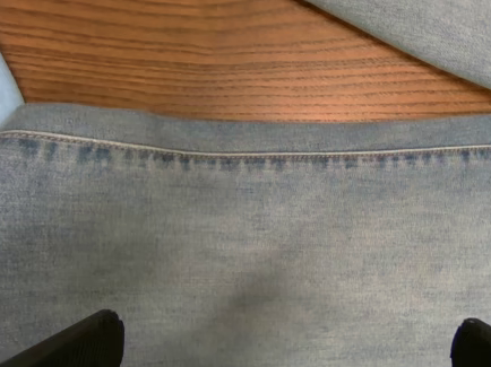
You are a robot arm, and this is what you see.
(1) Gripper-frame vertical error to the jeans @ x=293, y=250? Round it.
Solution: down: 6 cm
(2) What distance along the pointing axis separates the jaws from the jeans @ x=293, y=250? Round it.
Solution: 13 cm
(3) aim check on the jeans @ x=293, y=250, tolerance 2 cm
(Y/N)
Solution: N
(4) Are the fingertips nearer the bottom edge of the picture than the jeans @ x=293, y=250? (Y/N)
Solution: Y
